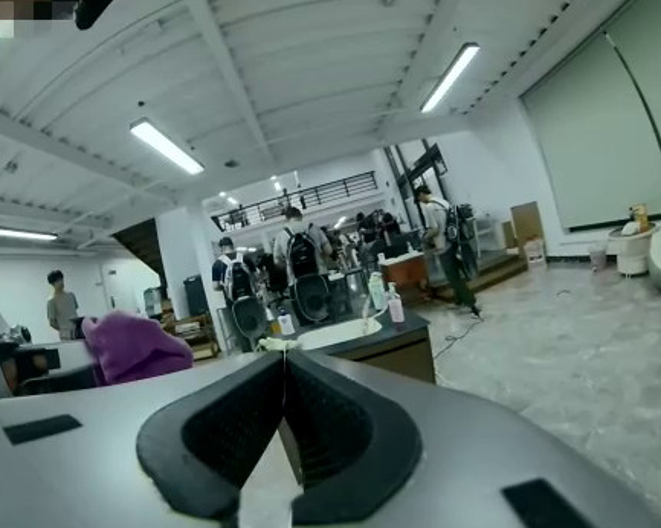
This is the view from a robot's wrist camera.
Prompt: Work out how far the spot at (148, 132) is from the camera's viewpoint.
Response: 4.6 ft

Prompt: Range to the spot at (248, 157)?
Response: 10.2 ft

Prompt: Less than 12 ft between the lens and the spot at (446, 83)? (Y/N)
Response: Y

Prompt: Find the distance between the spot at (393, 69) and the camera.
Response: 6.9 ft

